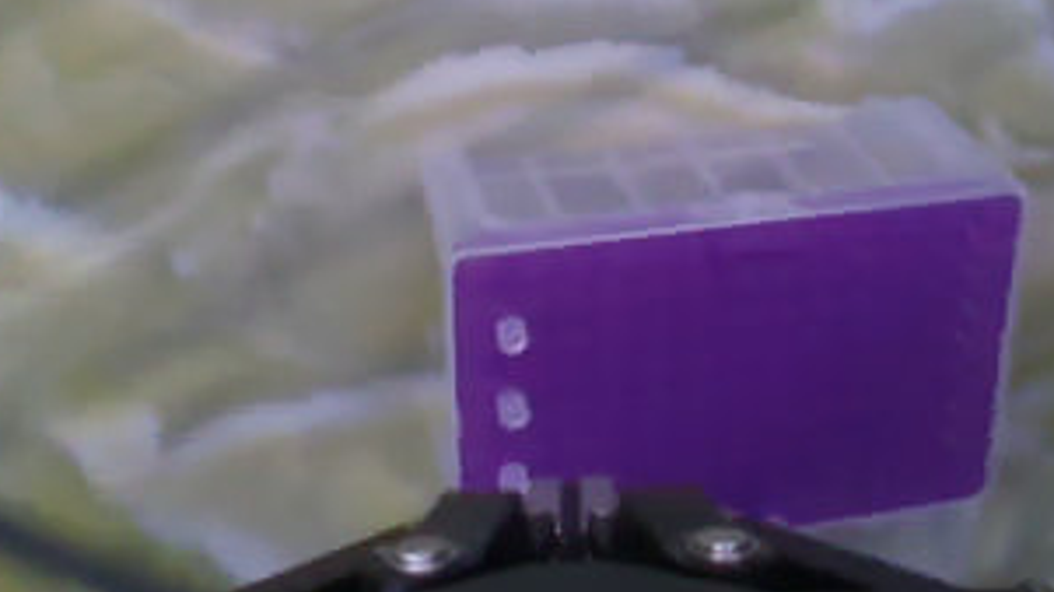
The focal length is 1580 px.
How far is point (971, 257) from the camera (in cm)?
32.8
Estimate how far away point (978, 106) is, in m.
0.368
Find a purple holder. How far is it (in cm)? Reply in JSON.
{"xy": [737, 292], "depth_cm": 31.8}
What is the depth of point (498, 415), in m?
0.315
